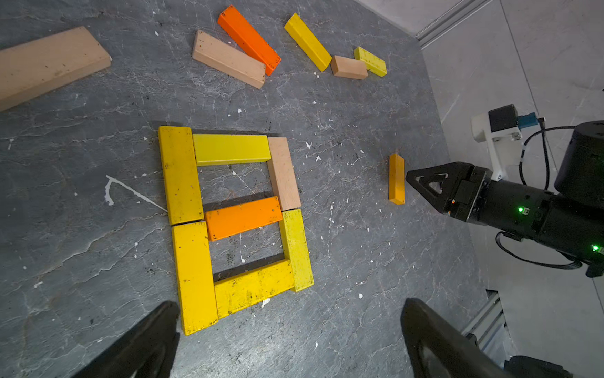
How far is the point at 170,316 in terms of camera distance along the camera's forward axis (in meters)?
0.088

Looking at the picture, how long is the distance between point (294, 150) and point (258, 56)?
0.412 ft

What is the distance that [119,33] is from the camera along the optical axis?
221 millimetres

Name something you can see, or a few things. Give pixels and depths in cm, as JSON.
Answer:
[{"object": "slate tabletop", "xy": [69, 239], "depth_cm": 17.3}]

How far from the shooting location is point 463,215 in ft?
0.974

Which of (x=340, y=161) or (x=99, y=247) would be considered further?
(x=340, y=161)

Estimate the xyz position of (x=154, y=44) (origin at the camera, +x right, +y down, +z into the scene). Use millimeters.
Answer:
(-159, -146, 239)

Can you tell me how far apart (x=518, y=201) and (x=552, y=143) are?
46.1 cm

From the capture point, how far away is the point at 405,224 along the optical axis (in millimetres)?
457

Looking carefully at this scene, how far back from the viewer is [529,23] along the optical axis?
22.52 inches

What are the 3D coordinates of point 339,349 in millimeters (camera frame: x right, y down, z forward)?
(48, 195, 307)

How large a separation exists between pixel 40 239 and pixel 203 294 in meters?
0.128

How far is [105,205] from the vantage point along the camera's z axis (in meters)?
0.190

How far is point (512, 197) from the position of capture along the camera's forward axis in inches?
10.93

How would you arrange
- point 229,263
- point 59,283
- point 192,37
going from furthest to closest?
point 192,37 > point 229,263 > point 59,283

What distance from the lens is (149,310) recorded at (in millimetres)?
195

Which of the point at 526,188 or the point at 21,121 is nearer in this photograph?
the point at 21,121

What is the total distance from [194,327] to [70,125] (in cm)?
19.4
